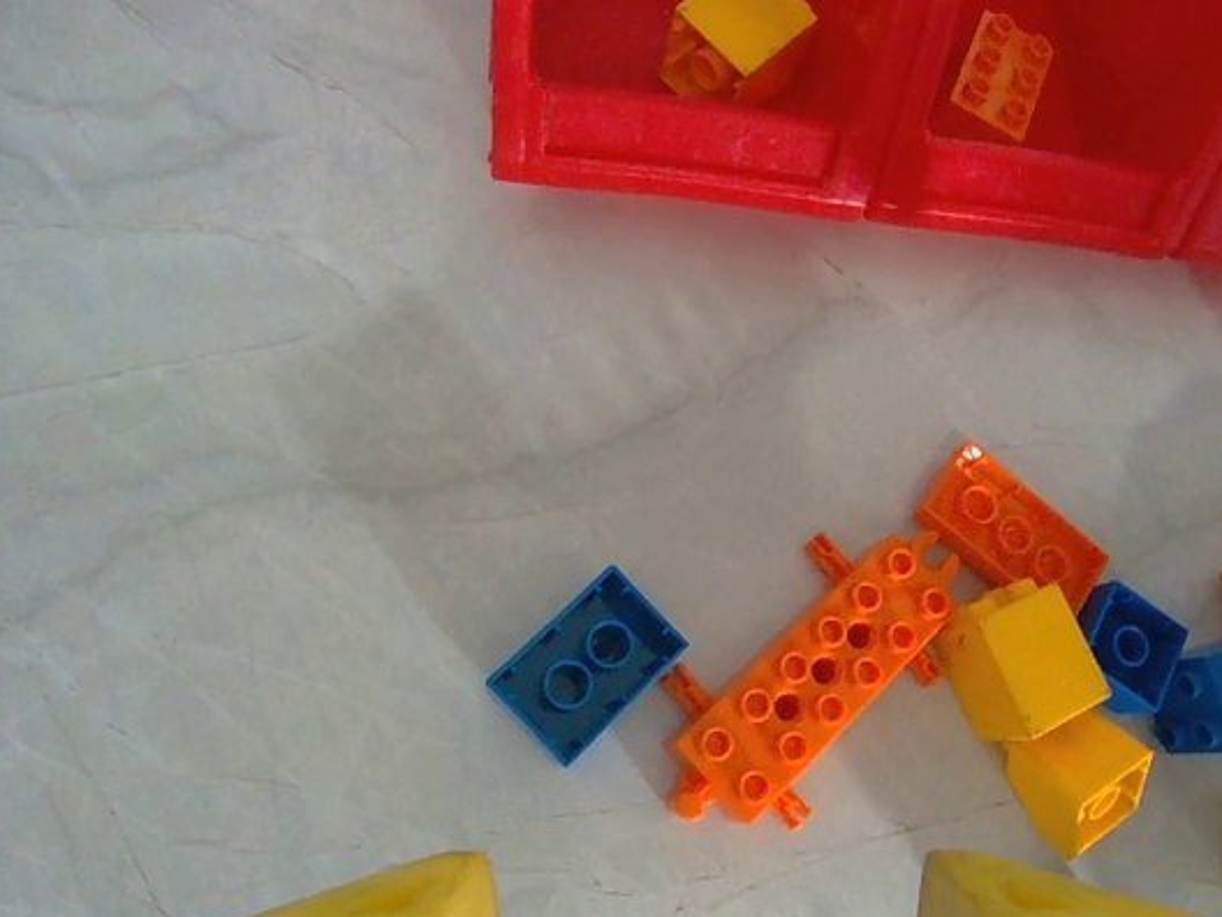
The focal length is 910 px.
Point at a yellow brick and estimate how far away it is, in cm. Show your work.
Position in the image: (1014, 649)
Edges: (985, 595), (1051, 728)
Size in pixels = √((1051 − 985)² + (728 − 595)²) = 148 px
Actual size ≈ 4.4 cm
Depth = focal length × actual size / size in pixels = 910 × 4.4 / 148 = 27.1 cm
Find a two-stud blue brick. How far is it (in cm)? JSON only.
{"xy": [1218, 700], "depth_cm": 28.7}
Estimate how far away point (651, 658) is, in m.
0.255
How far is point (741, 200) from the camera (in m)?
0.286
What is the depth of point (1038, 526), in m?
0.307
